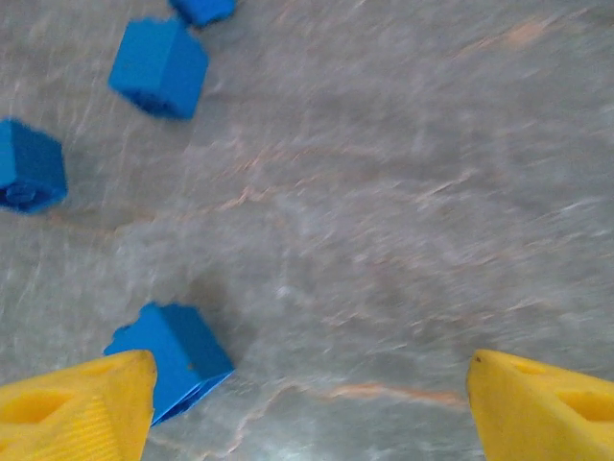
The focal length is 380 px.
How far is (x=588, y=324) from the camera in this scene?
0.144 metres

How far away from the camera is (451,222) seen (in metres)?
0.165

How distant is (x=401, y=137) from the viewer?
0.585ft

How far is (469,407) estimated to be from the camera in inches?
5.86

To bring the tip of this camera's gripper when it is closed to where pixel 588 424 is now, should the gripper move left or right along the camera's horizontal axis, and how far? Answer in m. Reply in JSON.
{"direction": "right", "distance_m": 0.044}

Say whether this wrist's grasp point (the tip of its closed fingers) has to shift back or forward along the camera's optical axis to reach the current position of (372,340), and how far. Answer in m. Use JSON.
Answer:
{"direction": "forward", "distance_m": 0.070}

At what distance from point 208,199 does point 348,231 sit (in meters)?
0.077

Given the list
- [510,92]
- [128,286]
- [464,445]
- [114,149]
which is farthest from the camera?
[114,149]

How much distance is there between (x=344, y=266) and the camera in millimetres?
173

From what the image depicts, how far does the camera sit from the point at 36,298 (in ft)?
0.700

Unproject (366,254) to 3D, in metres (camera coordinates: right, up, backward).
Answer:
(0.026, -0.013, -0.171)

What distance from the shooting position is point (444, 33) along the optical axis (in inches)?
7.22

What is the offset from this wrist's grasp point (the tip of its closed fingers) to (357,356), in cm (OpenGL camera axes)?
(2.0, -2.1, -7.0)

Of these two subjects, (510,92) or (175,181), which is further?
(175,181)

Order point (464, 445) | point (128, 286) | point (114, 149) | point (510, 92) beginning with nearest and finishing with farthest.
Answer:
point (464, 445) → point (510, 92) → point (128, 286) → point (114, 149)

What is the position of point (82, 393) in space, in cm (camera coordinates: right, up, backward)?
(-4.2, -3.1, -6.9)

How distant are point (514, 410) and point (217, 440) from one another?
14.2 cm

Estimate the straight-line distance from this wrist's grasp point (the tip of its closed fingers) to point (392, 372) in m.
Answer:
0.078

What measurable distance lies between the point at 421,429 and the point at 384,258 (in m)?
0.071

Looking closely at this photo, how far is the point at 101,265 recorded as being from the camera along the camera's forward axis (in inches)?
8.13

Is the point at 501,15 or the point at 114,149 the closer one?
the point at 501,15

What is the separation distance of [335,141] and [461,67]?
0.069 m

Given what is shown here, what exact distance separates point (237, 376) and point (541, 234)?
148mm

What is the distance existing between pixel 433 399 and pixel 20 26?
0.351 meters

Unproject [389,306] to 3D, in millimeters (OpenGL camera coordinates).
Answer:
(34, -35, -164)

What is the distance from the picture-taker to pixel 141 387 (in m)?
0.086

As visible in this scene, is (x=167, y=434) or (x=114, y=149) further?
(x=114, y=149)
